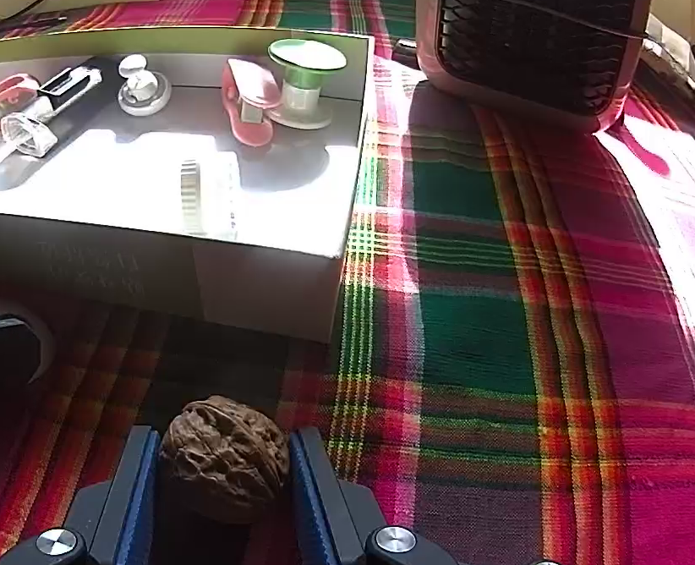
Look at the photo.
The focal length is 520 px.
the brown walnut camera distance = 3.9 in.
